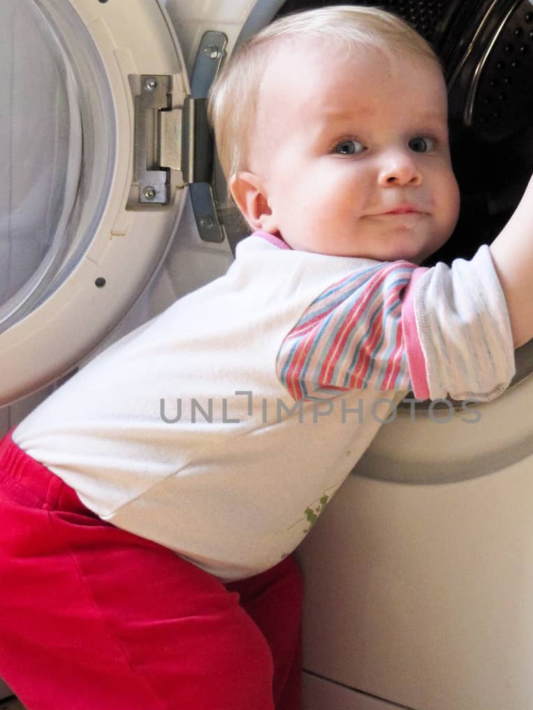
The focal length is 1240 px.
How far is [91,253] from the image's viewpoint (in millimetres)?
1039

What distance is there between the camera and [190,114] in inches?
41.2

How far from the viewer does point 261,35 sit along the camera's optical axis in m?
0.99

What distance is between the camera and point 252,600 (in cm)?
105

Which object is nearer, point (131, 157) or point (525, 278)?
point (525, 278)

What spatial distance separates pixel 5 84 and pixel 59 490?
0.35 m

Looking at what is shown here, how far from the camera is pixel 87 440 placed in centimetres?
95

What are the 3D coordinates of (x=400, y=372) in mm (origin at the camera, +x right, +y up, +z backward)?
(93, -12, -858)

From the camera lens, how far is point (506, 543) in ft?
3.01

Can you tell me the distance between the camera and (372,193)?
911 mm

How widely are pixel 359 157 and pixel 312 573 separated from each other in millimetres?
360

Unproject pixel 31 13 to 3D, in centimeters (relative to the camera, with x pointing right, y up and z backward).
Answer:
(-19, 28, -103)

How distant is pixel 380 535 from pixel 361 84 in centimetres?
35

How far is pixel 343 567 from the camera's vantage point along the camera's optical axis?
1032mm

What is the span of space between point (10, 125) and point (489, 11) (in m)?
0.42

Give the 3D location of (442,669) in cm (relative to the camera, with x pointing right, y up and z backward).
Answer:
(14, -25, -98)

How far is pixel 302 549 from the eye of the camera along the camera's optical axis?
3.49ft

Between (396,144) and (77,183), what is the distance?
0.97 feet

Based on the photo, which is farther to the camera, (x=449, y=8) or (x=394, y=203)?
(x=449, y=8)

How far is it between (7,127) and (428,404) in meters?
0.43
